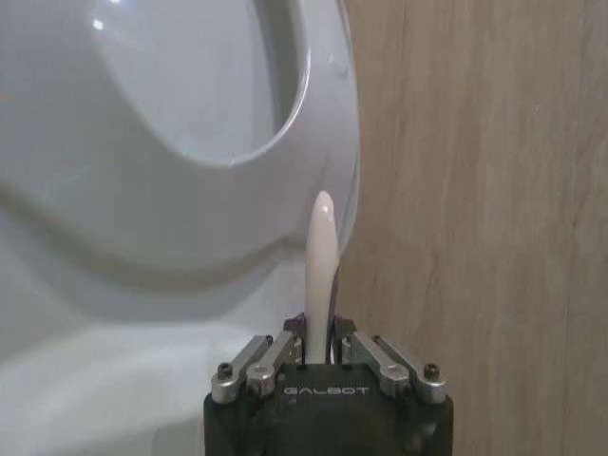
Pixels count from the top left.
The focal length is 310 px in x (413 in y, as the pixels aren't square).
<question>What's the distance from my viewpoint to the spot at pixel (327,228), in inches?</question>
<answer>roughly 8.0 in</answer>
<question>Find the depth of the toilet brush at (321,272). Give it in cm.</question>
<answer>roughly 19.7 cm</answer>
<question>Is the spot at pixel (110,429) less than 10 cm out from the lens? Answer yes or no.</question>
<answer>no</answer>
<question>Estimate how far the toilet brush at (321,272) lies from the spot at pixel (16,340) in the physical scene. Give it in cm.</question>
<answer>roughly 19.4 cm</answer>
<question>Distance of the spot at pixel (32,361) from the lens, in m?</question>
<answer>roughly 0.197 m</answer>
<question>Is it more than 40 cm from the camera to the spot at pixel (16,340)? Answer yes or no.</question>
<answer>no</answer>
